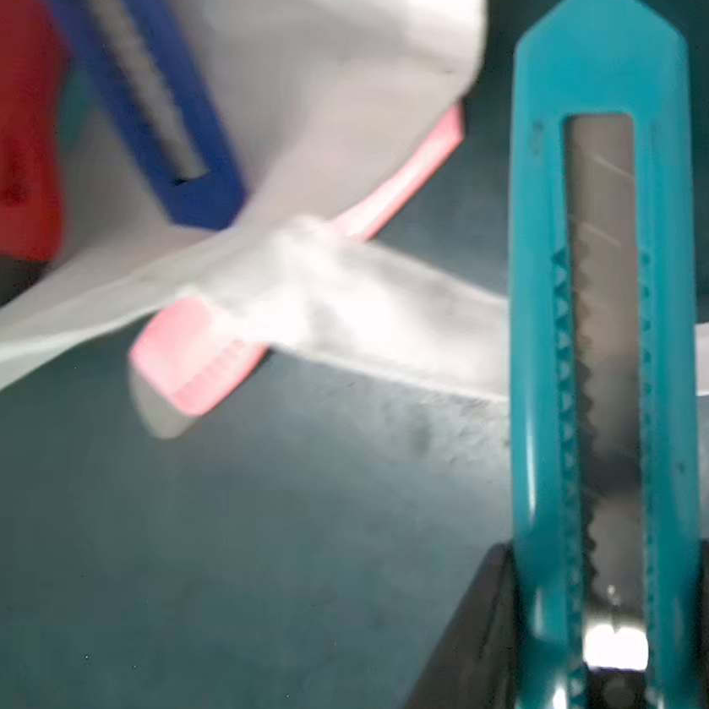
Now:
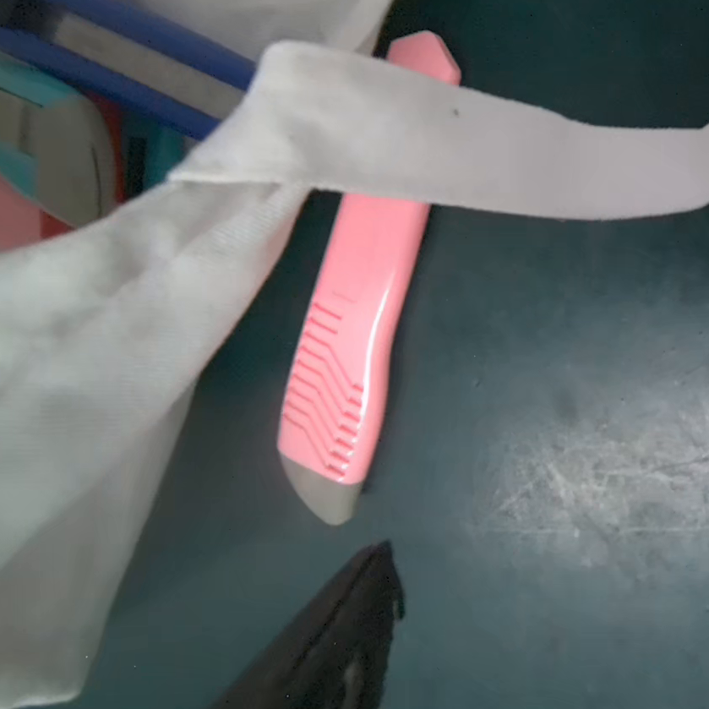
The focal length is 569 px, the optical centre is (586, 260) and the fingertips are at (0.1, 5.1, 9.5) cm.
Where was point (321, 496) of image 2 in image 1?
[158, 414]
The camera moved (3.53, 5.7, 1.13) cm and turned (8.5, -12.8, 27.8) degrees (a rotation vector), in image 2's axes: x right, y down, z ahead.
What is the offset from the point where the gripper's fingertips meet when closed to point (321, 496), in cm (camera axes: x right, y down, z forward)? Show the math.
Match in image 1: (158, 414)
Lens distortion: small
With the camera's turn undone = (158, 414) rotated by (-8.5, 12.8, -27.8) degrees = (434, 632)
Shift in y = 632 − 496 = 136 px
Pixels from centre = 632 − 260 = 372 px
Depth = (focal length × move down − pixels from centre × move ahead) ÷ shift = (569 × 5.7 − 372 × 1.13) ÷ 136 = (3243.3 − 420.36) ÷ 136 = 2822.94 ÷ 136 = 20.8 cm
Right of the camera ≈ -9.7 cm
Down from the camera ≈ 8.0 cm
From the fingertips = (right, down, depth) − fingertips = (-9.7, 8.0, 20.8) − (0.1, 5.1, 9.5) = (-9.8, 2.9, 11.3) cm
Would closing now pinch that exact spot? no
